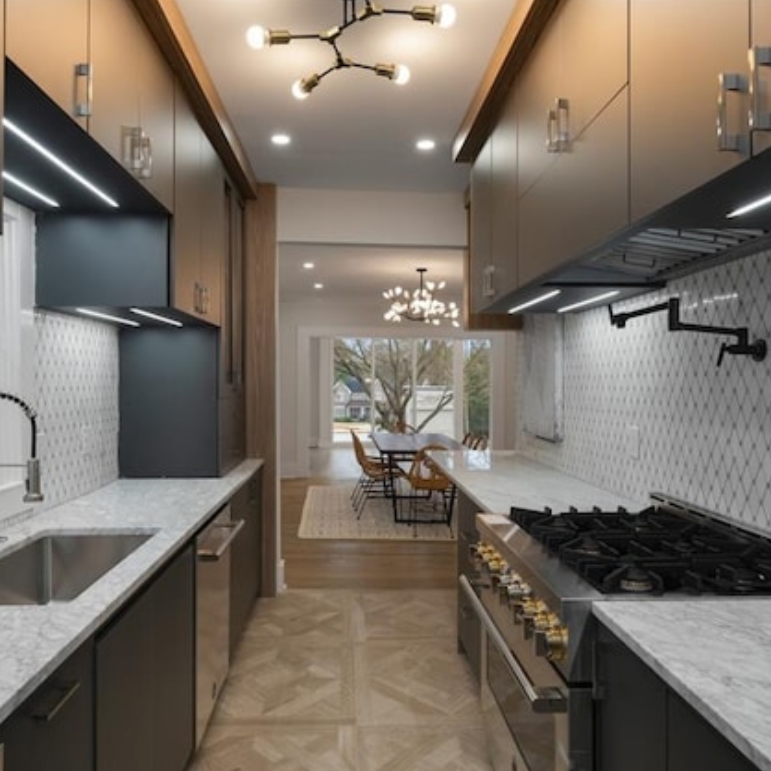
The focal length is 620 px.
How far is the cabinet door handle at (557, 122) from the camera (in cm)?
187.9
